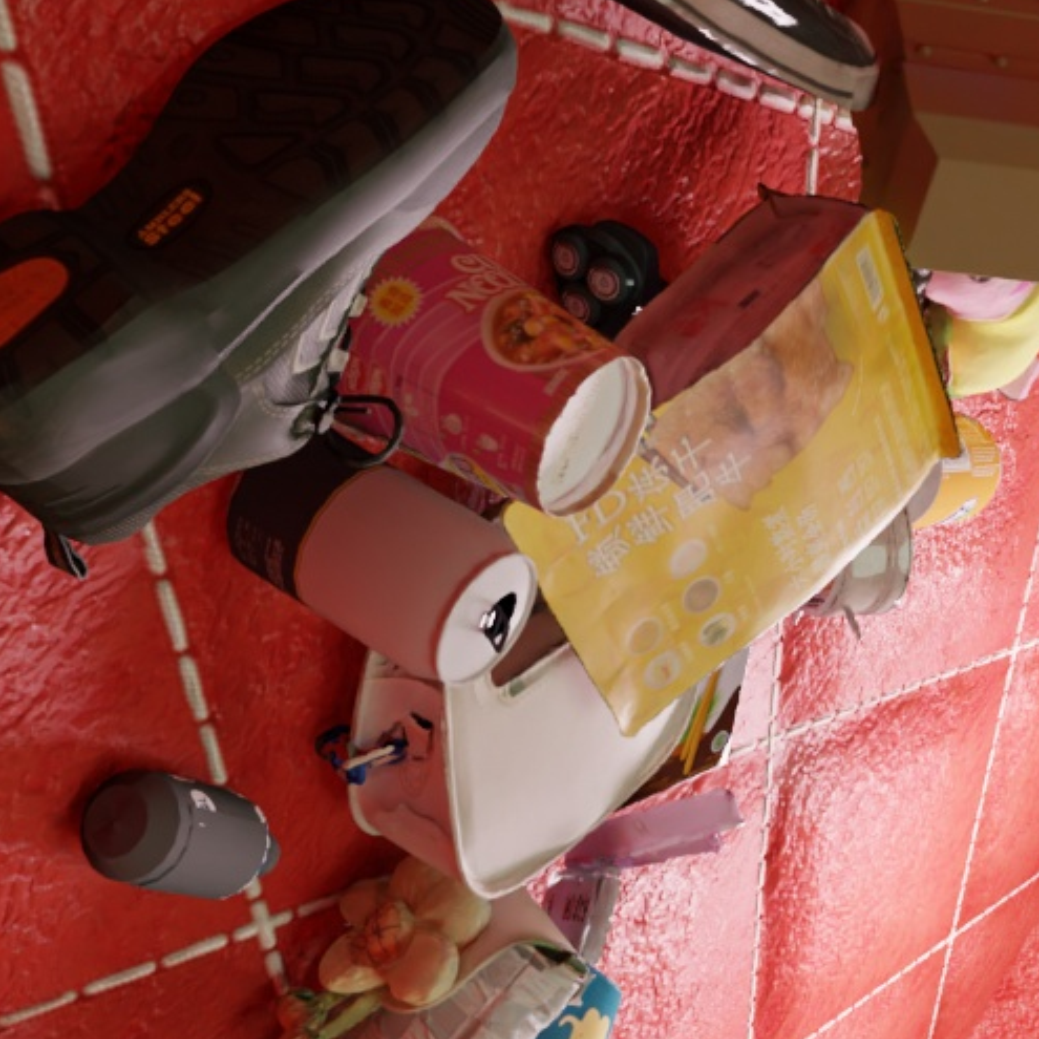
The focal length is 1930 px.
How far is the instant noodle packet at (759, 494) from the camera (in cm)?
88.6
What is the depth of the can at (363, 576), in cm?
74.5
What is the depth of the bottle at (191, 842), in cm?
79.6
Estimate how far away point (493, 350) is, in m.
0.715
